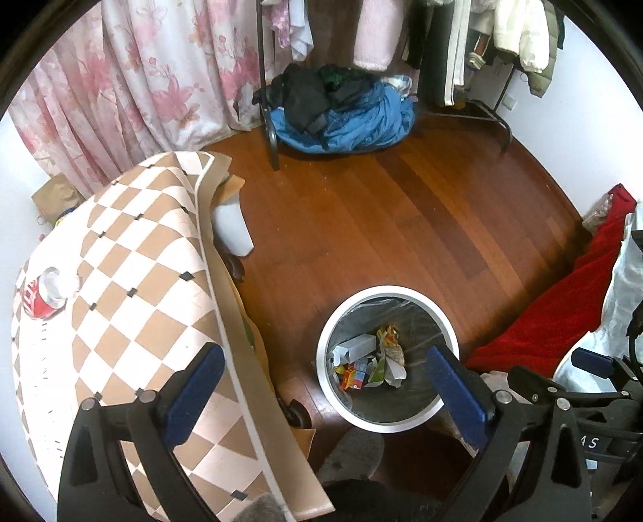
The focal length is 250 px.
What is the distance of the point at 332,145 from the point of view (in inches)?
32.15

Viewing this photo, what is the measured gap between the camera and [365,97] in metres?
0.718

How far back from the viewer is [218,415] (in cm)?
18.4

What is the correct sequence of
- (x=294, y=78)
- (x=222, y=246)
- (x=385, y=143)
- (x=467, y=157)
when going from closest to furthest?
(x=222, y=246) → (x=294, y=78) → (x=385, y=143) → (x=467, y=157)

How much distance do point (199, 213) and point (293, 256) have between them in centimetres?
40.3

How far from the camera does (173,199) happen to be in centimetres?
28.7

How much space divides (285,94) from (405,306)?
2.815 ft

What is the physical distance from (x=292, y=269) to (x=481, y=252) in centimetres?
67.3

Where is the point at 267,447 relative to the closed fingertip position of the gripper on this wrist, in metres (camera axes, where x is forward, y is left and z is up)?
(0.054, 0.053, -0.129)

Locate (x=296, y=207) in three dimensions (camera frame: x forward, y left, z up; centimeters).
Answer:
(81.8, 9.0, 22.3)

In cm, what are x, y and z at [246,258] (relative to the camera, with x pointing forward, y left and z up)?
(73.4, 23.6, 4.4)

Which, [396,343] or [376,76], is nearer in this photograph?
[396,343]

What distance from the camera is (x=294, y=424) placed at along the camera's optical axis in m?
0.511

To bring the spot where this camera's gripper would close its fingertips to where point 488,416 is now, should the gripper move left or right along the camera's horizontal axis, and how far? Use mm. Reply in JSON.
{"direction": "right", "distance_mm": 51}

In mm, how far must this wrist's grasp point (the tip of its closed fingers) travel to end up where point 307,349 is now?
528

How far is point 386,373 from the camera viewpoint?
523mm

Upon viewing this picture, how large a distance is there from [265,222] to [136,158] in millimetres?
707

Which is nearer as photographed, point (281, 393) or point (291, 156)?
point (281, 393)

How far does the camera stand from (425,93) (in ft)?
2.376

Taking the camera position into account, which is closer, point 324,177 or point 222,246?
point 222,246

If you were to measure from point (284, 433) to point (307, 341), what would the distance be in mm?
431

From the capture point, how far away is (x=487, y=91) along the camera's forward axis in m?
0.985

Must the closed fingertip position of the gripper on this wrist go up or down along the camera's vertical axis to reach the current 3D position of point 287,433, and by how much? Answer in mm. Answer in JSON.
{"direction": "down", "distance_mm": 128}

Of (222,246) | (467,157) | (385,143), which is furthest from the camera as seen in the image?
(467,157)

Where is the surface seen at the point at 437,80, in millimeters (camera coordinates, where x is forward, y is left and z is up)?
(633, -423, 717)

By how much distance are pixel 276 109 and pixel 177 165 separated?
62.0 cm

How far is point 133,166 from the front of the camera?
0.753 meters
